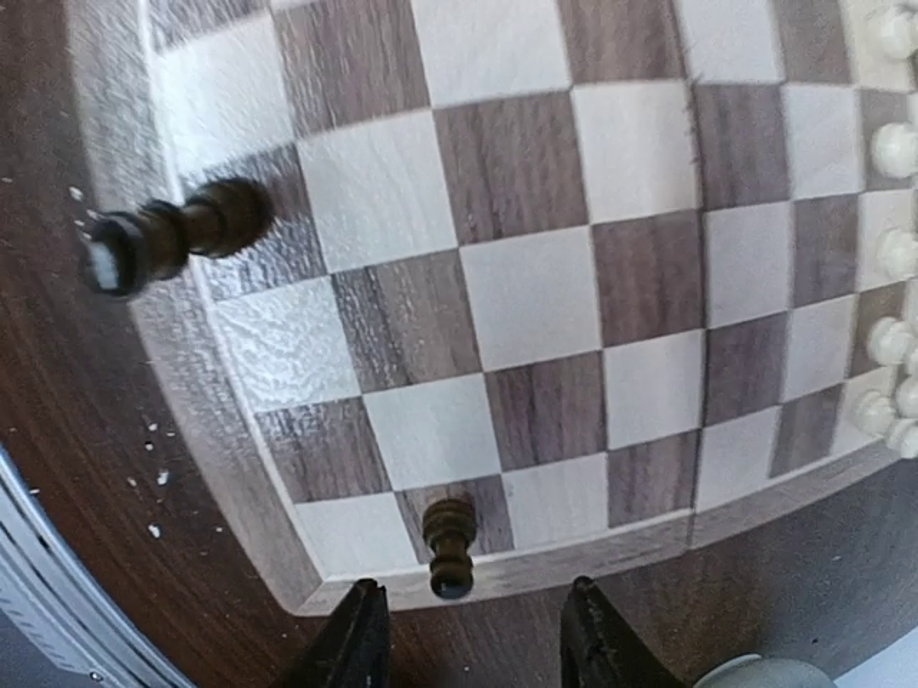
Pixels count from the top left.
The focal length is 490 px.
From the wrist cam's viewpoint, getting the tool on the square checkered board near column 476, row 308 means going up.
Only counting the approach direction, the square checkered board near column 476, row 308 is forward of the fingertip plane by 41 mm.
